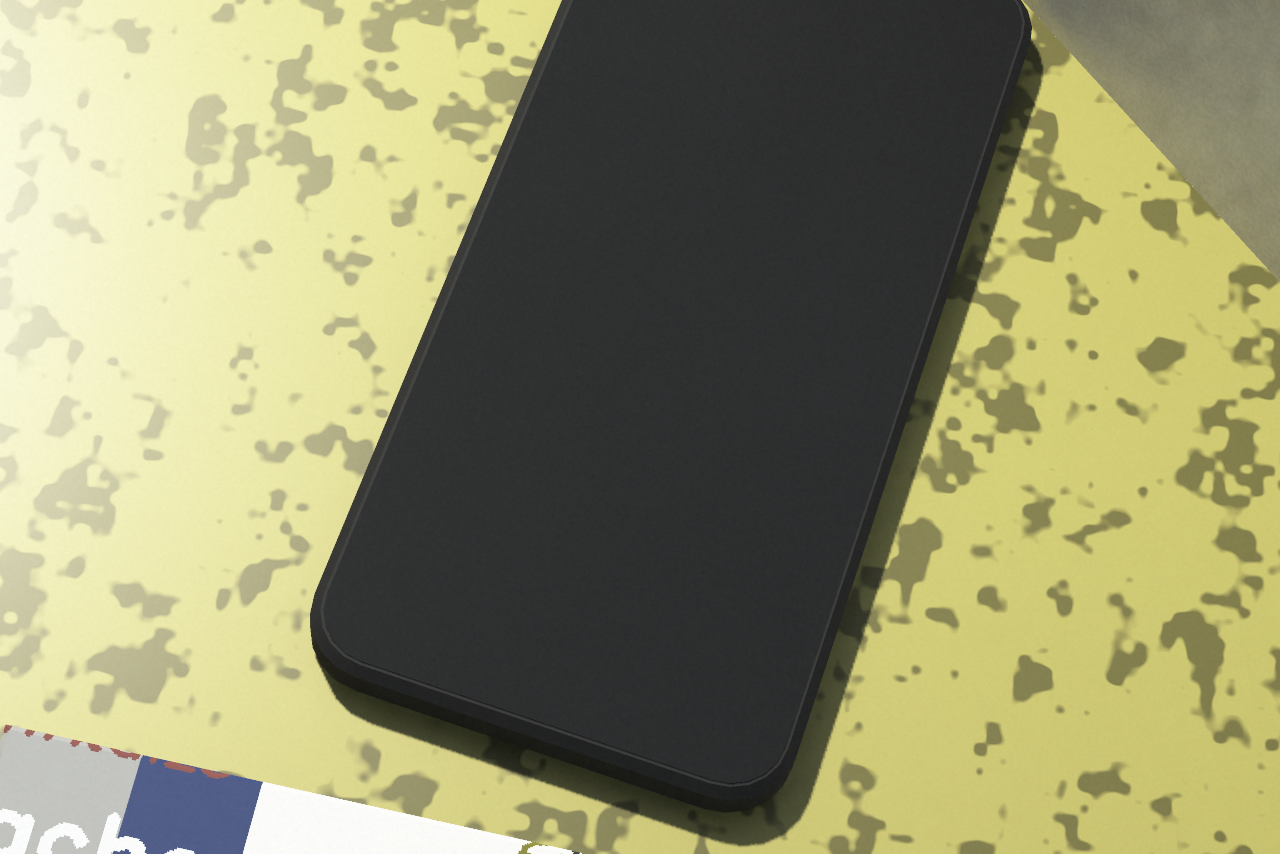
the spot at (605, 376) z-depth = 50.2 cm
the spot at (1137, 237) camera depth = 53.2 cm
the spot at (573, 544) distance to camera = 48.8 cm
